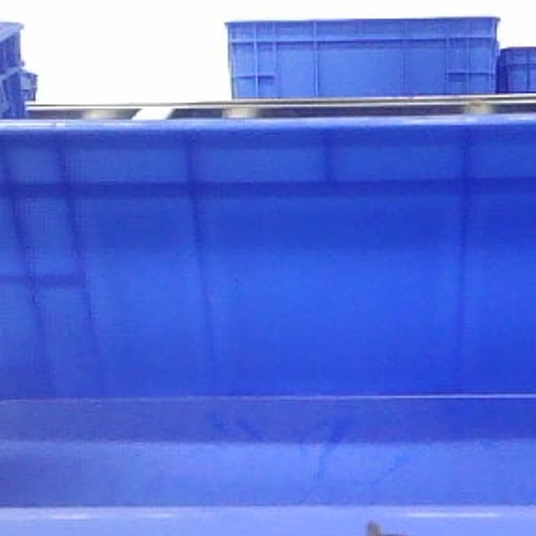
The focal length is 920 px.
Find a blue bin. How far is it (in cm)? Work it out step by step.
Location: (436, 55)
Opposite edges: (231, 60), (496, 55)
Size in the image = √((496 − 231)² + (60 − 55)²) = 265 px
True size ≈ 41.9 cm
Depth = focal length × true size ÷ size in the image = 920 × 41.9 ÷ 265 = 145.5 cm
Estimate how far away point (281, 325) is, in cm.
50.6
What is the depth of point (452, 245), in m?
0.482
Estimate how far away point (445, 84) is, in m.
1.474
